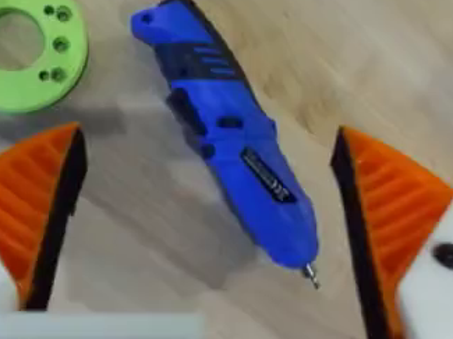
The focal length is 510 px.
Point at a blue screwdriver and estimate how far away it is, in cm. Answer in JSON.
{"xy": [229, 148], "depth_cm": 32.1}
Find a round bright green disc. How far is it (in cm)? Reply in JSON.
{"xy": [7, 36], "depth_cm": 31.9}
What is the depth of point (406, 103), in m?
0.412
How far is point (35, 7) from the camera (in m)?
0.307
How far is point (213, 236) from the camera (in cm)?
36.2
